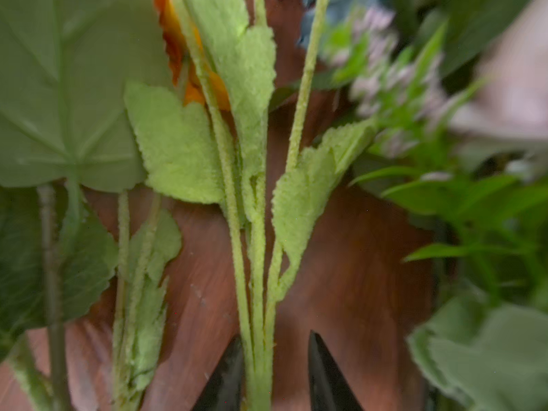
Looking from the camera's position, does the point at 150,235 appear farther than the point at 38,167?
Yes

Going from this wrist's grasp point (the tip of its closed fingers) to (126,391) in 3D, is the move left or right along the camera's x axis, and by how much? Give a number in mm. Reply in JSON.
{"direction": "left", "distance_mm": 56}

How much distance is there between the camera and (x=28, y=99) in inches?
2.70

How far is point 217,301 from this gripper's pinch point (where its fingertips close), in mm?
31

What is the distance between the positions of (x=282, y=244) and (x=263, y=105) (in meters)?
0.04

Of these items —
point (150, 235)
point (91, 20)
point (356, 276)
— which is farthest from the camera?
point (356, 276)

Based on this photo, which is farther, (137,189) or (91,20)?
(137,189)

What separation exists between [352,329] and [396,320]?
0.03 m

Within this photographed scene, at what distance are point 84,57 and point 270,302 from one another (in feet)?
0.31

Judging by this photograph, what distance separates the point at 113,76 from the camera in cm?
7.9

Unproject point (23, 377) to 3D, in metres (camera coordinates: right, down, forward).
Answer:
(-0.088, 0.056, 0.079)

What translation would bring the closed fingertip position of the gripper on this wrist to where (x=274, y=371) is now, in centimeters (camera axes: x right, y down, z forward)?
(0.0, 1.5, 0.9)

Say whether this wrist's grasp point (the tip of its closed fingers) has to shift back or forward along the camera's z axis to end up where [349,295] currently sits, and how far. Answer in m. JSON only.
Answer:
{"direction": "forward", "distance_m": 0.021}

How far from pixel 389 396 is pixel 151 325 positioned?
0.371 ft

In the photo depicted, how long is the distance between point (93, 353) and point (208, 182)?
7.8 cm

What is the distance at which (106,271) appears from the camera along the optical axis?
89 millimetres

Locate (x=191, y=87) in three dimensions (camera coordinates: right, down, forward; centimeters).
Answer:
(-3.5, -4.6, 9.9)

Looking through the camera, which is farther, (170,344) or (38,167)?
(170,344)

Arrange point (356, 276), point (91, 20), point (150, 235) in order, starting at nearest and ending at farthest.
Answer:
point (91, 20)
point (150, 235)
point (356, 276)

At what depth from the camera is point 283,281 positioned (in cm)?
8.4

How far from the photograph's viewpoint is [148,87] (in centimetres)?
8.7

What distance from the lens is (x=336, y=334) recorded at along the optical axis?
0.11 metres

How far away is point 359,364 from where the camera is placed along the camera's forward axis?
10.7 cm

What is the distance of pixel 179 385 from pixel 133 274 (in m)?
0.05

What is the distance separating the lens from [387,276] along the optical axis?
0.387 feet

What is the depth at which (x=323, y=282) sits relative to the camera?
112mm

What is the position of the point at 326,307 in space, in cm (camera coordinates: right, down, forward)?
(2.6, 4.6, 11.0)
